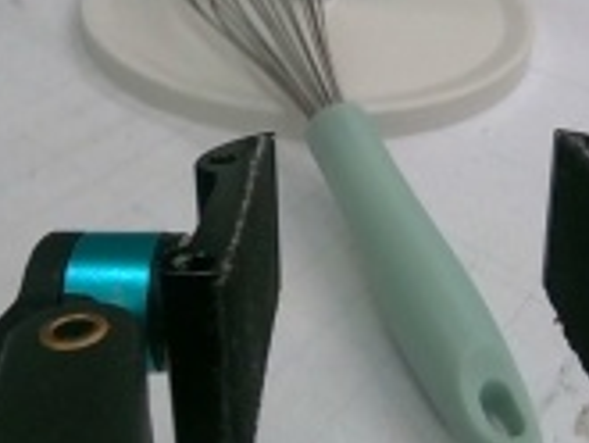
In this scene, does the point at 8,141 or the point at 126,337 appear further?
the point at 8,141

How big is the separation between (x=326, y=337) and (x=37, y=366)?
0.514 ft

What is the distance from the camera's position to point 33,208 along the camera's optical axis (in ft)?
0.829

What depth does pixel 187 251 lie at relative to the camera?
78 millimetres

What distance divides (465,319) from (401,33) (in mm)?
174

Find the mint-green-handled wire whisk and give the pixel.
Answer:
(419, 276)

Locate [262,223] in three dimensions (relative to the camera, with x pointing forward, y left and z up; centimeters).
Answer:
(9.5, 0.4, 0.0)

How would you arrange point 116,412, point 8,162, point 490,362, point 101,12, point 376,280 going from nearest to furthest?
point 116,412, point 490,362, point 376,280, point 8,162, point 101,12

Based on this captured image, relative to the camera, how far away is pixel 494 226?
0.832 feet

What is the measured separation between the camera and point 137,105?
0.988ft

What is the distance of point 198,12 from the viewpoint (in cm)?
33.9

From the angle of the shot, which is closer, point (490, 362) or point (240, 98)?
point (490, 362)

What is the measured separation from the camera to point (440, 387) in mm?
188

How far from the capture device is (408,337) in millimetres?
199

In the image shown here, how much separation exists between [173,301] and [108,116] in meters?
0.233

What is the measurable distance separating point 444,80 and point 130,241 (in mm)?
241

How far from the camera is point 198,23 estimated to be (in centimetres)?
33.2

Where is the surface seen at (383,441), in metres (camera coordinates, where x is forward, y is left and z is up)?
(0.192, -0.022, -0.053)
